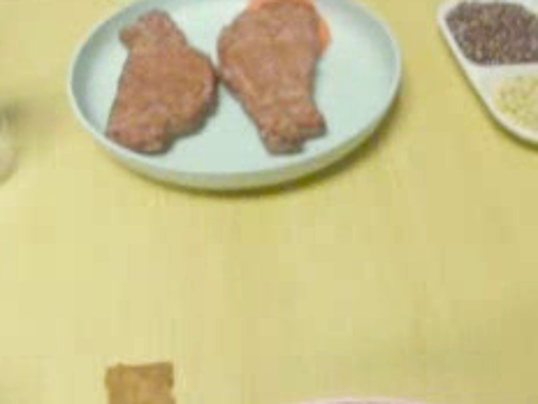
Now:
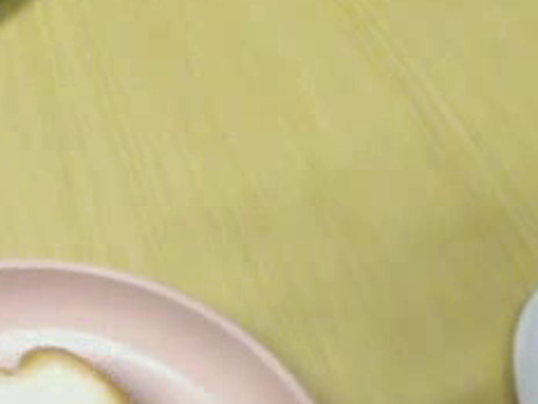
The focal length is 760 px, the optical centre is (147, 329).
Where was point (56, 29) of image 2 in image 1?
[404, 181]
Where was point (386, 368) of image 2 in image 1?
out of view
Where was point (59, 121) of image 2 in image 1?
[409, 272]
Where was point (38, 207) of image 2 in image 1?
[392, 346]
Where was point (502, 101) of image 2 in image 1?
out of view
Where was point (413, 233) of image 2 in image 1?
out of view
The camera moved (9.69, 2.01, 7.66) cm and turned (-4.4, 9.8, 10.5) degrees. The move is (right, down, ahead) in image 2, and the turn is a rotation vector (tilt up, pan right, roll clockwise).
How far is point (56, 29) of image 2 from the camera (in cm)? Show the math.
Same point in image 1: (404, 181)
Lens distortion: too large to triangulate
Depth ≈ 34.3 cm
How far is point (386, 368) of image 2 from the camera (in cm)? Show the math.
Same point in image 1: out of view, so can't triangulate
Depth ≈ 24.3 cm
